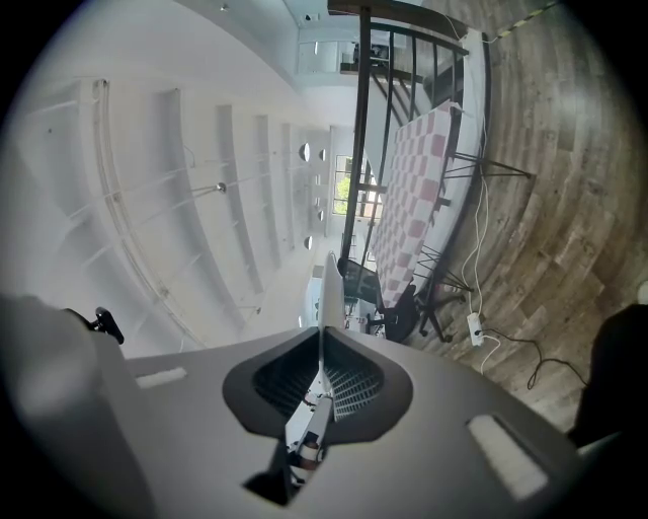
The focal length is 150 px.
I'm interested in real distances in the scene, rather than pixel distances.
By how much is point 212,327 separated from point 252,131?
17.781ft

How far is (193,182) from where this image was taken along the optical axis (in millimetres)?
2257

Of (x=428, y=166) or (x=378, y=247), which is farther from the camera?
(x=378, y=247)

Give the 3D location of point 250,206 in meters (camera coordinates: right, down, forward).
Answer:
(-2.240, -1.493, 4.232)

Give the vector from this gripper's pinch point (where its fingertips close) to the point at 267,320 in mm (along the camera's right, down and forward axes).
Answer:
(-1777, 1956, 4298)

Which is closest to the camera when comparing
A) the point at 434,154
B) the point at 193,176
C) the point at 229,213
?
the point at 434,154

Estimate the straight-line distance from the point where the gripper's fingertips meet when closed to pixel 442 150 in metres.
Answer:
0.770

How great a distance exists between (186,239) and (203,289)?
1.154 m

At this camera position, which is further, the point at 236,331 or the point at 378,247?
the point at 236,331

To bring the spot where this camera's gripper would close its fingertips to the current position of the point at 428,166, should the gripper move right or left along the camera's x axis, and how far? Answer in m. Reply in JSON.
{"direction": "right", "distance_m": 0.440}

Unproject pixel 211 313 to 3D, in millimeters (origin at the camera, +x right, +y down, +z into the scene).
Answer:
(-2720, 1374, 3047)

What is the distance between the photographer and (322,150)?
5.882 meters

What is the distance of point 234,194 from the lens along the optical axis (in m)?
3.523

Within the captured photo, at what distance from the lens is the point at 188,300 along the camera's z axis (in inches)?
95.02

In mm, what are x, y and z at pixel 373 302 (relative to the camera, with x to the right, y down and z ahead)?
(541, 527, 1662)

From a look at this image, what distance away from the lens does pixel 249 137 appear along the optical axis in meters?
3.461

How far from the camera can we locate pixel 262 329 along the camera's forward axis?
4165mm

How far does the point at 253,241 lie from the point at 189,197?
8.417 feet

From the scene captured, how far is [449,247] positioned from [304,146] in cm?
454.7

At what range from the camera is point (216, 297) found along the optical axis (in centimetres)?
325.5

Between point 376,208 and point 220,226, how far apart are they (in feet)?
11.721

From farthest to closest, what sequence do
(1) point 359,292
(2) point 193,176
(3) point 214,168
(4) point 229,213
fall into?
(4) point 229,213 → (3) point 214,168 → (2) point 193,176 → (1) point 359,292

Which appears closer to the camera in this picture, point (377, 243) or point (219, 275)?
point (377, 243)

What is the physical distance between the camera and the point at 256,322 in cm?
432.3

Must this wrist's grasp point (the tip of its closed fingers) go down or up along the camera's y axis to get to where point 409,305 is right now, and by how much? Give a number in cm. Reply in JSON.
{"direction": "down", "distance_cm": 35.9}

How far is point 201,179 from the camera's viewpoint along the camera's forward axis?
8.137 ft

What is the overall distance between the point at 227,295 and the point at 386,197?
4292mm
